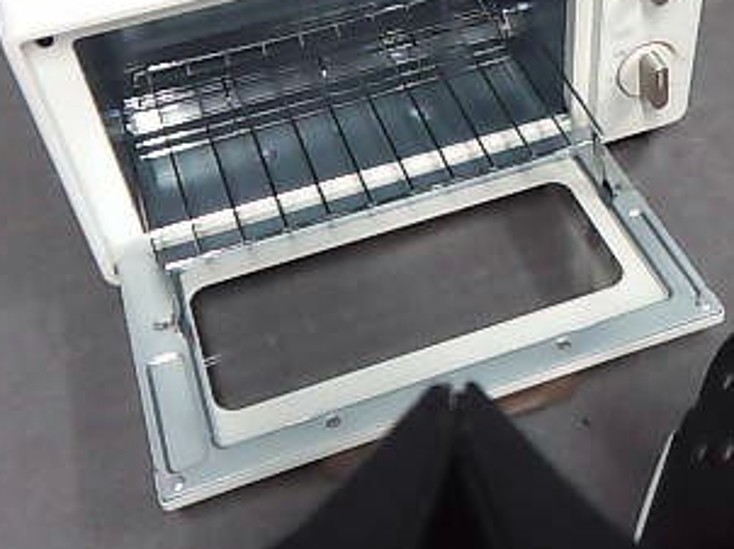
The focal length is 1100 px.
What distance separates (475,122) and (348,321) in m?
0.150

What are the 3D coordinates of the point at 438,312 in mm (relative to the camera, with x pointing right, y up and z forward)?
(41, -21, 629)

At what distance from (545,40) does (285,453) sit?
307mm

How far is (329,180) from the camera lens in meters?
0.634

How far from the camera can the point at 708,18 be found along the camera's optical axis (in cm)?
77.2

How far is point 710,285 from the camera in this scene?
2.030ft

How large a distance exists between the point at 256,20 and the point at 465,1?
14.2 centimetres

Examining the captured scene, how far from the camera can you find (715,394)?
1.205ft

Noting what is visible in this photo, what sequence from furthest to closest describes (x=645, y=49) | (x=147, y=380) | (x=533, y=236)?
(x=533, y=236)
(x=645, y=49)
(x=147, y=380)

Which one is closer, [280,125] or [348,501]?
[348,501]

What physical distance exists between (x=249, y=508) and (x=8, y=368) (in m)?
0.171

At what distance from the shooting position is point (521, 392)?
0.589m

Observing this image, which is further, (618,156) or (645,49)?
(618,156)

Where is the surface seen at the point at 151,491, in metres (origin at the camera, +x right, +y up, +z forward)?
(-0.108, -0.109, 0.579)

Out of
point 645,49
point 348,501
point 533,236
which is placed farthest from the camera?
point 533,236

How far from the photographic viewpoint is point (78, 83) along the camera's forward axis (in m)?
0.529

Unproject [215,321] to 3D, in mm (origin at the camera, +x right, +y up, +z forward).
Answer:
(-86, -27, 643)

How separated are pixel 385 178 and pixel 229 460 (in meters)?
0.195

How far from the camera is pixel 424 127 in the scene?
67.7 cm

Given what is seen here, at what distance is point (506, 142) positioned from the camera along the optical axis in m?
0.648

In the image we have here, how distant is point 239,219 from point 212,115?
0.100 m

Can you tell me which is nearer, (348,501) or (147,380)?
(348,501)

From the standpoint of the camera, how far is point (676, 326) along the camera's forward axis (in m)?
0.549
